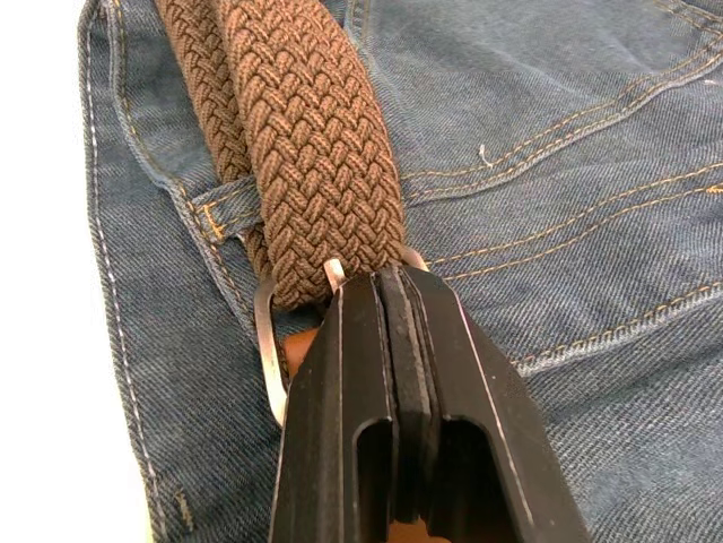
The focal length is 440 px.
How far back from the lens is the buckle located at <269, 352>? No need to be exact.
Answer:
9 cm
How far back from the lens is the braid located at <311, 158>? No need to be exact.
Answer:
9 cm
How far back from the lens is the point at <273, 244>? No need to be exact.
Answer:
9 cm
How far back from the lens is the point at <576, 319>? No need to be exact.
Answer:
10 cm
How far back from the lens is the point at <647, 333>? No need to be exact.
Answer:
9 cm
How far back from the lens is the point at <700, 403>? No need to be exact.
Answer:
9 cm
